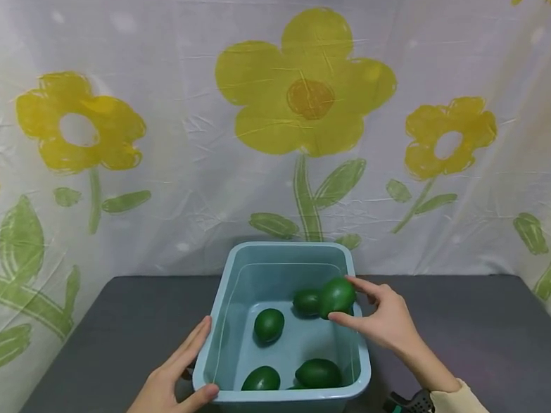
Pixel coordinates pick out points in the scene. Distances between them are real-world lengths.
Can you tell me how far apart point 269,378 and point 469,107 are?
60.1cm

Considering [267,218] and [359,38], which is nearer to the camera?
[359,38]

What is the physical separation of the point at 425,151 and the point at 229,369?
1.833 ft

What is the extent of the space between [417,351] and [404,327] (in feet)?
0.122

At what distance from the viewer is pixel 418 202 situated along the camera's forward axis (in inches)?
26.32

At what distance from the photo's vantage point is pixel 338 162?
2.043 ft

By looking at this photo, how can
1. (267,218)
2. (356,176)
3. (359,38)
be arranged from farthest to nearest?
(267,218) > (356,176) > (359,38)

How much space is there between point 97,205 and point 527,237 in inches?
35.97

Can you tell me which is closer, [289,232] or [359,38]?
[359,38]

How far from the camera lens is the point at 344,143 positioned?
59.0 cm

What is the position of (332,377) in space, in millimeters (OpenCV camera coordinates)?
(98, 326, 573)

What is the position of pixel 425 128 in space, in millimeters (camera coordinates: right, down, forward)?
(263, -154, 565)

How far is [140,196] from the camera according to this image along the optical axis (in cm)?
69.7

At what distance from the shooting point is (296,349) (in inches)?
25.59

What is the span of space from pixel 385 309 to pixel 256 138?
1.189ft

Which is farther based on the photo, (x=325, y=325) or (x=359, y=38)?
(x=325, y=325)

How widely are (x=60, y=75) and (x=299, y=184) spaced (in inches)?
15.61

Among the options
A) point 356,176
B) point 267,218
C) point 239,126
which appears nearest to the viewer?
point 239,126

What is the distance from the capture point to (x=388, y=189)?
653 millimetres

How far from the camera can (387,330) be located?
44.2 centimetres

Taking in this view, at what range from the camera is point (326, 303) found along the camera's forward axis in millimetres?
505

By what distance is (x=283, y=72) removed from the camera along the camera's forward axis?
0.513 m

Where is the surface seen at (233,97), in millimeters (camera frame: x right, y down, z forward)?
(-61, -184, 532)
